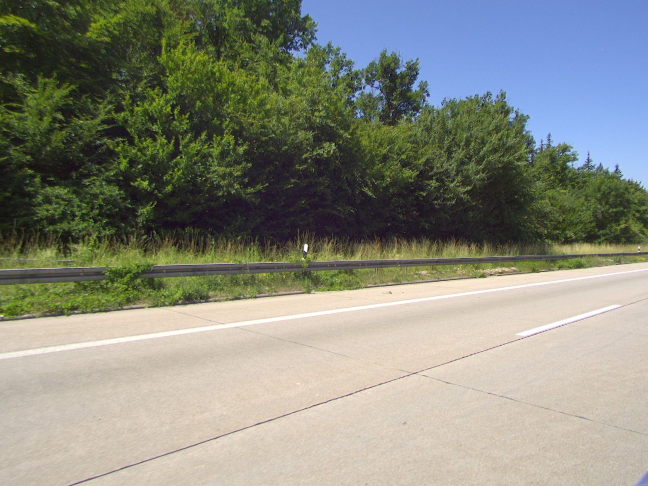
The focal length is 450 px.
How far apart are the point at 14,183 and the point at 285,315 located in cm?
1044

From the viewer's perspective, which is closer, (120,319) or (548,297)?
(120,319)

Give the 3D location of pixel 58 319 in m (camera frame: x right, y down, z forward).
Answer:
(-4.98, 1.38, 8.24)

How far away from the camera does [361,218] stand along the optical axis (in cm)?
2362

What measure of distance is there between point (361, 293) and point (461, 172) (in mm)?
16799

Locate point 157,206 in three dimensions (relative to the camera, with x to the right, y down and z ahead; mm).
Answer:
(-6567, -1367, 17481)

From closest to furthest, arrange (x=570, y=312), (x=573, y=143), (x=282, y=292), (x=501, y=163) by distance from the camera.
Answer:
1. (x=570, y=312)
2. (x=282, y=292)
3. (x=501, y=163)
4. (x=573, y=143)

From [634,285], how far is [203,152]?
53.7ft

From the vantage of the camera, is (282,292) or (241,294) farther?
(282,292)

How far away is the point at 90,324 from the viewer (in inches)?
308

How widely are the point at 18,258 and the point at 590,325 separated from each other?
43.3 feet

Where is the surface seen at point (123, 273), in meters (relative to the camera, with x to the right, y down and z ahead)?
(-4.74, 0.69, 10.47)

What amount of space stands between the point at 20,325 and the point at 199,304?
386 cm

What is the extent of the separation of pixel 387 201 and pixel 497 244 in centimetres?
1016

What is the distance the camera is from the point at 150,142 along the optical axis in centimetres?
1674

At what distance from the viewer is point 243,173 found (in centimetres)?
1879

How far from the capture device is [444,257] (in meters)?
20.6

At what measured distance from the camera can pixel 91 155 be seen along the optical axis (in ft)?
52.1

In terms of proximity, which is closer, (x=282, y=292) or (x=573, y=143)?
(x=282, y=292)

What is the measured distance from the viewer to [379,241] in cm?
2501

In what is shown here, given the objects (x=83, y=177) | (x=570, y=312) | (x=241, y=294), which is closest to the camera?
(x=570, y=312)

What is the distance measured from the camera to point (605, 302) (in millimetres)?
12041

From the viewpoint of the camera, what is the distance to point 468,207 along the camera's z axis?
29.5m
